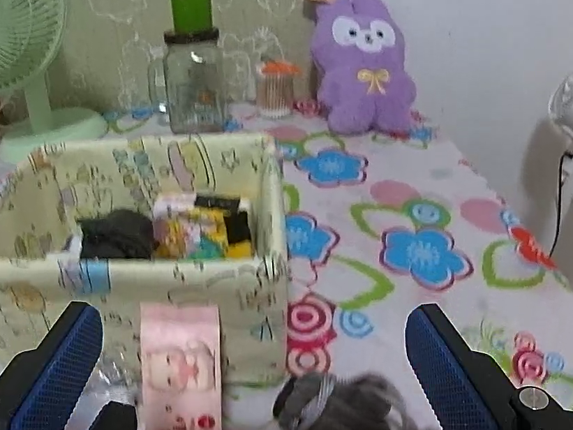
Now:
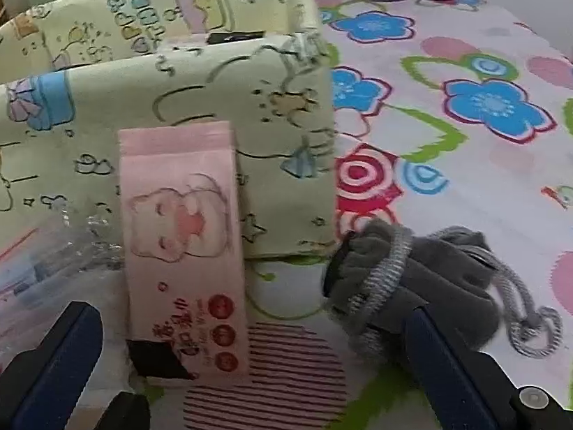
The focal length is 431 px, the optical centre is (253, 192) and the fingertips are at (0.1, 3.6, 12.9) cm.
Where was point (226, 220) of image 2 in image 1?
[213, 369]
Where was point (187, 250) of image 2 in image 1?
[186, 386]
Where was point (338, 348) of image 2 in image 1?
out of view
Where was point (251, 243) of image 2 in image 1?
[225, 375]
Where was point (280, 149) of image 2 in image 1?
[250, 323]
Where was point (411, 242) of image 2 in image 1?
[334, 386]
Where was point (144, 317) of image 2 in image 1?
[154, 426]
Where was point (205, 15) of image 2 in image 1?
[192, 175]
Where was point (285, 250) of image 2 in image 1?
[248, 379]
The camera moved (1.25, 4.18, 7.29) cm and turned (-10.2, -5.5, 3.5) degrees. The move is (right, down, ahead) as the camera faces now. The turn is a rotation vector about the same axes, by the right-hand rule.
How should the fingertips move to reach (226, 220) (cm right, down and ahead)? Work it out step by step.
Match in image 1: (213, 369)
Lens distortion: too large to triangulate
Depth ~ 13.5 cm
Right of the camera = (x - centre x) * depth / focal length = (226 - 253) * 13.5 / 431 = -0.8 cm
Down from the camera = (y - centre y) * depth / focal length = (220 - 192) * 13.5 / 431 = 0.9 cm
From the fingertips = (right, down, depth) - fingertips = (-0.8, 0.9, 13.5) - (0.1, 3.6, 12.9) = (-0.9, -2.7, 0.6) cm
Would closing now pinch that exact spot? no
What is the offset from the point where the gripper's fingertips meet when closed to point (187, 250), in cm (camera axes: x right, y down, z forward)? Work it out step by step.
Match in image 1: (186, 386)
Lens distortion: too large to triangulate
Depth ~ 13.6 cm
Right of the camera = (x - centre x) * depth / focal length = (187 - 253) * 13.6 / 431 = -2.1 cm
Down from the camera = (y - centre y) * depth / focal length = (250 - 192) * 13.6 / 431 = 1.8 cm
From the fingertips = (right, down, depth) - fingertips = (-2.1, 1.8, 13.6) - (0.1, 3.6, 12.9) = (-2.2, -1.8, 0.7) cm
Would closing now pinch that exact spot? maybe
